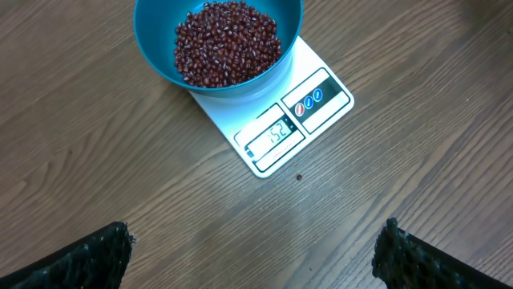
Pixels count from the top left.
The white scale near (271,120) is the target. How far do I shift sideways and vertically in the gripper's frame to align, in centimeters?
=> Right 1.6 centimeters, then down 3.8 centimeters.
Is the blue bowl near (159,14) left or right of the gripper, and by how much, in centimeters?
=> Left 10.7 centimeters.
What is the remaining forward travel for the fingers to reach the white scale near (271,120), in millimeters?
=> Approx. 221 millimeters.
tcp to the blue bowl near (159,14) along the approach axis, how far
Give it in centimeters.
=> Approx. 24.5 centimeters.
